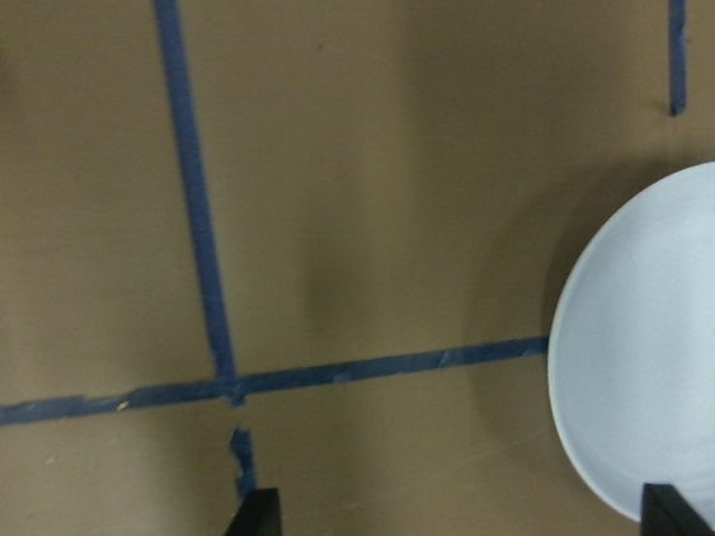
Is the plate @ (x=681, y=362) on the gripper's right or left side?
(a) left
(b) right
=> (b) right
